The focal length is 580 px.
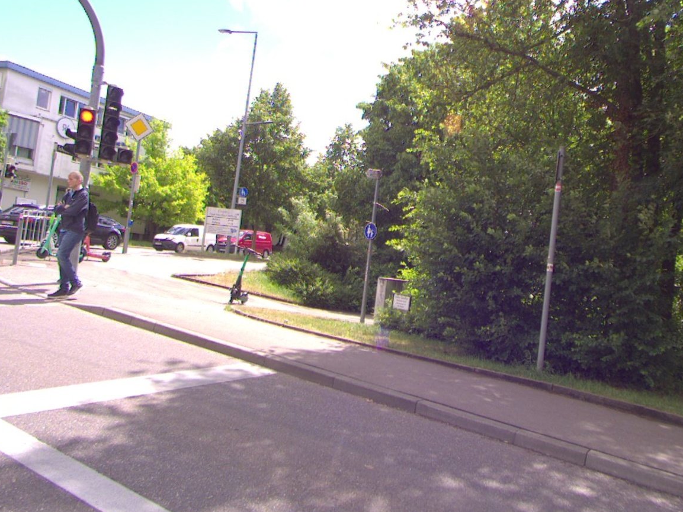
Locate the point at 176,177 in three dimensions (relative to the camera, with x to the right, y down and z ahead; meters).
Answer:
(-13.30, -6.15, 48.86)

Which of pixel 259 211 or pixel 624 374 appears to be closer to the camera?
pixel 624 374

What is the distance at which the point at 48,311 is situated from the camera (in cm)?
856

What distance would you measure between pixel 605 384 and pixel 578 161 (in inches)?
143

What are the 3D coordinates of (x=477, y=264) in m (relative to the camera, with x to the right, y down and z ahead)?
(2.02, 0.12, 8.47)

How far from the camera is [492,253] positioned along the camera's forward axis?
358 inches

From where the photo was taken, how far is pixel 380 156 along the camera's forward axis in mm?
25854

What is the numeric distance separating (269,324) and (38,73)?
134 ft

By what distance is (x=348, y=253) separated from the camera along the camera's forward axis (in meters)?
22.1

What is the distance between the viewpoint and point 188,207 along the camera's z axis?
4743cm

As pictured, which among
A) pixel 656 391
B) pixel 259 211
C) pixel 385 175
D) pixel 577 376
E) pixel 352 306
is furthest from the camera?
pixel 259 211

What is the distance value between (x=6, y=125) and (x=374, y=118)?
76.3 ft

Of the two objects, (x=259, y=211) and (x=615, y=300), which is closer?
(x=615, y=300)

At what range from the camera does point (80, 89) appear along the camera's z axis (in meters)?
45.6

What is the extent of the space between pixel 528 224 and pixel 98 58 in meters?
8.37

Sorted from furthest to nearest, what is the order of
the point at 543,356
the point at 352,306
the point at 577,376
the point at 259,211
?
the point at 259,211
the point at 352,306
the point at 577,376
the point at 543,356

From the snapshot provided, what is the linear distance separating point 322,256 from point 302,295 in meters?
2.50

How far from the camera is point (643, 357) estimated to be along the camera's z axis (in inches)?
312

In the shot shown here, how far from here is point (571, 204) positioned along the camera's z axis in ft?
28.3

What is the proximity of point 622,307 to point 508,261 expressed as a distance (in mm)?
1690

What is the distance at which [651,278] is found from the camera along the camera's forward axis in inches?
298

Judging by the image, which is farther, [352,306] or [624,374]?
[352,306]

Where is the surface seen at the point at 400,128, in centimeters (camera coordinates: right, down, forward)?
(251, -513, 2420)
